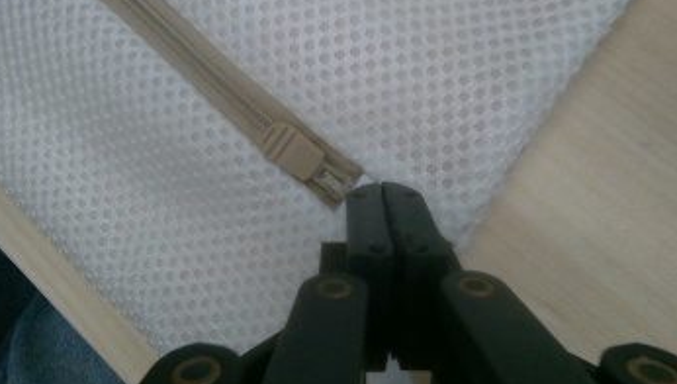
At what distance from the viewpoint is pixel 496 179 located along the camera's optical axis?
103mm

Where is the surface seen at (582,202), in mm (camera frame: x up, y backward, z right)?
(-3, -112, 64)

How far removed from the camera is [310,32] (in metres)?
0.119

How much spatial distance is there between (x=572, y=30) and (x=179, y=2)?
0.364ft

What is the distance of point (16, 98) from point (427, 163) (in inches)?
4.99

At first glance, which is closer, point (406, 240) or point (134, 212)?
point (406, 240)

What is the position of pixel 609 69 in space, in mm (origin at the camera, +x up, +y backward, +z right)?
(33, -113, 73)

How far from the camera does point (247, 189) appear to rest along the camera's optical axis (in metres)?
0.117

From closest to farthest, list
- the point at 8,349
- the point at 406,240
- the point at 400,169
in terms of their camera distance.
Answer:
the point at 406,240
the point at 400,169
the point at 8,349

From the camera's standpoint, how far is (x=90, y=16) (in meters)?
0.128

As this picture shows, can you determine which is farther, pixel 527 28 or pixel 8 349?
pixel 8 349

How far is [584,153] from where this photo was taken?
112mm

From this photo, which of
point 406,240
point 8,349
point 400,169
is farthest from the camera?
point 8,349

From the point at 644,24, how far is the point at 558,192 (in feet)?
0.166

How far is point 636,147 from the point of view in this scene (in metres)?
0.111

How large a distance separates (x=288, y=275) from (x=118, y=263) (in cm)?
5.1

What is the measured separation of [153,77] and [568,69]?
0.373ft

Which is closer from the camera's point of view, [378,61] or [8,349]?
[378,61]

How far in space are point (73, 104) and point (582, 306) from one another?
0.155m

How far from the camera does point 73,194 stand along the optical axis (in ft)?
0.412

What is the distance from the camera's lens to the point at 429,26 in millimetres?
116

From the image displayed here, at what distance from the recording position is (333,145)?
4.56 inches

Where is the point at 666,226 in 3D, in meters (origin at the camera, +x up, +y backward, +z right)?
(-0.009, -0.108, 0.085)
